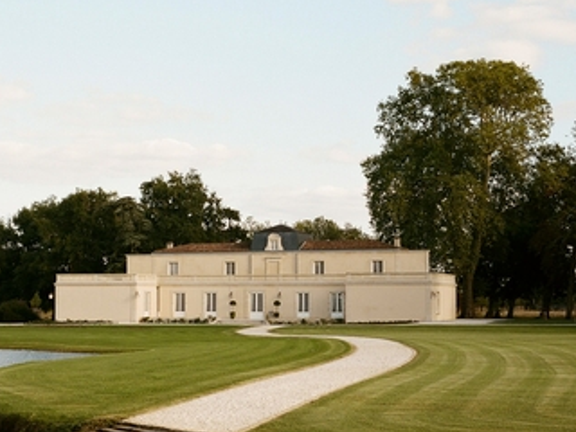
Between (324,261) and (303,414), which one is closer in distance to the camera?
(303,414)

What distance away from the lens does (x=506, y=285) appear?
265ft

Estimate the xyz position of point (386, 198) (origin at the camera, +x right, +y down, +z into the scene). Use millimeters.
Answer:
(6799, -1178, 68583)

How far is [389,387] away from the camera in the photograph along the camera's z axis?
21974 millimetres

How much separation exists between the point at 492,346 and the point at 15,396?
19.8 metres

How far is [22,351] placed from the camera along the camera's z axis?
4083 cm

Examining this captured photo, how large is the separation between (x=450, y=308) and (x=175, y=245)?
23.2 meters

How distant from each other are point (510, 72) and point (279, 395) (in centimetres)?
5087

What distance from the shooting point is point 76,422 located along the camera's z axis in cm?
1690

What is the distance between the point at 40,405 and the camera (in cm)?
1900

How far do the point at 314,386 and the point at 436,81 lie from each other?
163ft

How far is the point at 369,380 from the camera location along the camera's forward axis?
2369cm

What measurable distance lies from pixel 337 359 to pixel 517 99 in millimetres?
41236

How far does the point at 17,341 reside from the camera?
44659 mm

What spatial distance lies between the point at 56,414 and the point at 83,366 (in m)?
9.80

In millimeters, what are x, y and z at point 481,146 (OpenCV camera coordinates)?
(12846, -4604, 66041)

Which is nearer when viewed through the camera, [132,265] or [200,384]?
[200,384]

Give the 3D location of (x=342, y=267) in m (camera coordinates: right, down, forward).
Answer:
(3.90, 3.69, 70.19)

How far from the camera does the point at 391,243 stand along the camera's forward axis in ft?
234

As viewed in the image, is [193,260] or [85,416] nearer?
[85,416]

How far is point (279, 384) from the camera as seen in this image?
76.2 ft

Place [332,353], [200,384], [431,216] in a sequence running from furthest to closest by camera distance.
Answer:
[431,216]
[332,353]
[200,384]

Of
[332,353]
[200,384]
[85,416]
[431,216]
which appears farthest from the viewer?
[431,216]
